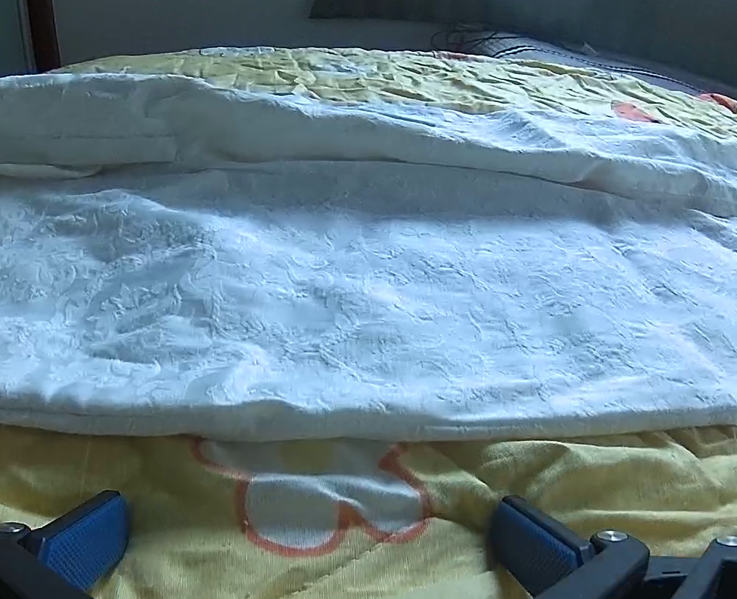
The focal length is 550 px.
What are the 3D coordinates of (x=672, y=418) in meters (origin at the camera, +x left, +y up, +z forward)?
(-0.111, -0.039, 0.174)

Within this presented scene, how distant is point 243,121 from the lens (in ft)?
0.999

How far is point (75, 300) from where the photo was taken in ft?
0.666

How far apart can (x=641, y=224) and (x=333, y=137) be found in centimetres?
18.5

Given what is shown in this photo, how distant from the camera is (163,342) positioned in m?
0.184

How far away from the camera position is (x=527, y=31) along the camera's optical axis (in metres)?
1.333

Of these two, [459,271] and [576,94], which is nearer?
[459,271]

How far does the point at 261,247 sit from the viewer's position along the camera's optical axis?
238mm

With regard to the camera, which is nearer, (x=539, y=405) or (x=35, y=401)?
(x=35, y=401)

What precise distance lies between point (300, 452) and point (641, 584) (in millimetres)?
101

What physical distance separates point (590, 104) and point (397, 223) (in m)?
0.445

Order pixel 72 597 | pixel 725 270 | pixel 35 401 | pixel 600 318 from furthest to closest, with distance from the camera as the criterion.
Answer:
pixel 725 270
pixel 600 318
pixel 35 401
pixel 72 597

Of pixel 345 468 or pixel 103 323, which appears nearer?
pixel 345 468

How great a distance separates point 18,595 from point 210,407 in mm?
90

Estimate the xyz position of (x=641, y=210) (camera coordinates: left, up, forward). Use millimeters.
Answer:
(-171, 59, 313)

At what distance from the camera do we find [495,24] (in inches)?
52.10

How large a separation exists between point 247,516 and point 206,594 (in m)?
0.025

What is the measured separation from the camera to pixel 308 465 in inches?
5.91

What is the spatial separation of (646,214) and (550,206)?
0.227ft

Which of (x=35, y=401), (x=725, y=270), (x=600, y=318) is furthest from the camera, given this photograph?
(x=725, y=270)

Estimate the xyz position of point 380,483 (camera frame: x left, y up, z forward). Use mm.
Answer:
(-4, -51, 147)

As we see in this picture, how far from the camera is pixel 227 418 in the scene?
0.151m

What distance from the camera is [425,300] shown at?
0.725 feet
